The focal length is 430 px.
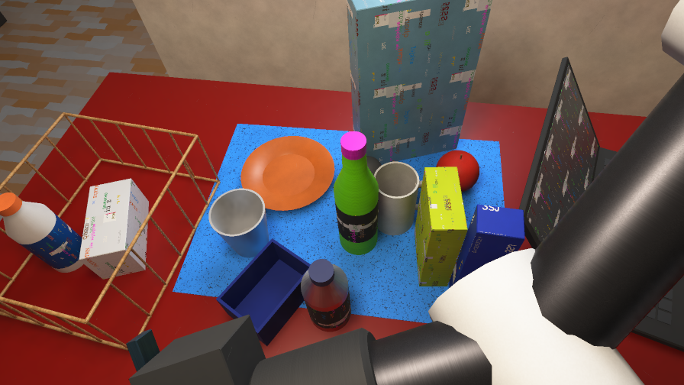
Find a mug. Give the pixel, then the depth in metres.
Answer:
(396, 207), 0.619 metres

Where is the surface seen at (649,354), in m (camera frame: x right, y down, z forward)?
(0.402, 0.212, 0.564)

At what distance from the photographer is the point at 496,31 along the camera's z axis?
0.924 m

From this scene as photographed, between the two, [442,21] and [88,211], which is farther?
[88,211]

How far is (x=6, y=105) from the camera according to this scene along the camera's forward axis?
232.0 cm

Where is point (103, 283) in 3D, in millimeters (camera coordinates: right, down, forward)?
(-370, 140, 668)

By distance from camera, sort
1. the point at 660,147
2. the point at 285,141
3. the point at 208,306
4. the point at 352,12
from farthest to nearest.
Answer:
the point at 285,141
the point at 208,306
the point at 352,12
the point at 660,147

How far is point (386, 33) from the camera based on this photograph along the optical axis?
0.550 meters

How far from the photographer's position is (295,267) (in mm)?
648

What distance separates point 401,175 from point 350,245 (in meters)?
0.131

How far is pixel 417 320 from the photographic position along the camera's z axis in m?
0.606

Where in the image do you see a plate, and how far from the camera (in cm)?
[288,172], 76.6 cm

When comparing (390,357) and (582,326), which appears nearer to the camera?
(582,326)

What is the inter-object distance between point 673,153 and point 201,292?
2.007 ft

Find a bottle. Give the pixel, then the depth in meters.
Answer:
[356, 197], 0.548 meters

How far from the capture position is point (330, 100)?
2.862 ft

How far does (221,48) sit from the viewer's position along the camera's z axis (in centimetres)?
110.0

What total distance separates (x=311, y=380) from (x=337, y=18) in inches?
35.76

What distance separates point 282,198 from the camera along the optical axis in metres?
0.731

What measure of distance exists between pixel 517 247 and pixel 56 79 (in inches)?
108.09
